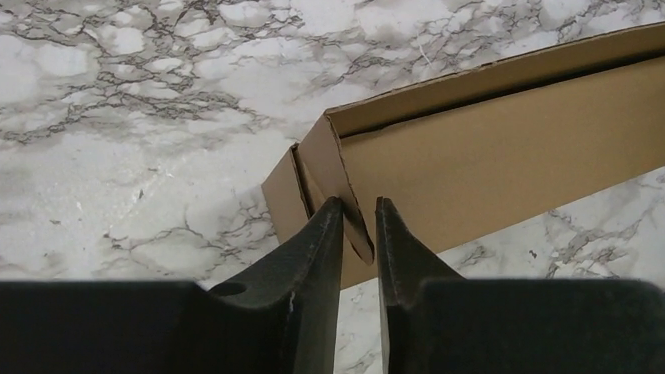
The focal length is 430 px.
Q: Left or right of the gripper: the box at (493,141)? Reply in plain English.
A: In the photo, the box at (493,141) is found to the right of the gripper.
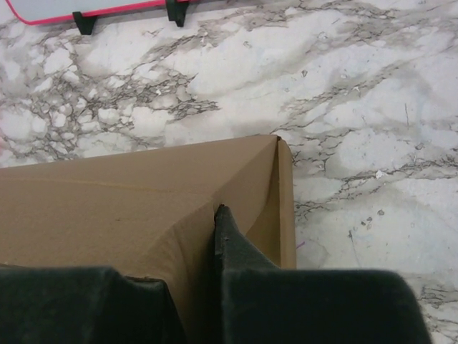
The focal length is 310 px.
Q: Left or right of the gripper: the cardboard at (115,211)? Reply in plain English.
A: In the photo, the cardboard at (115,211) is found to the left of the gripper.
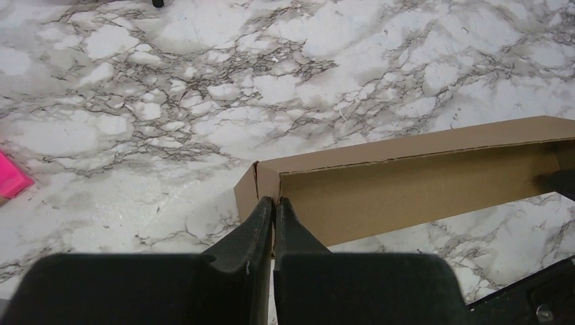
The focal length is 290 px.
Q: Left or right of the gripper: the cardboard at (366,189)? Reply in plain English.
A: In the photo, the cardboard at (366,189) is found to the right of the gripper.
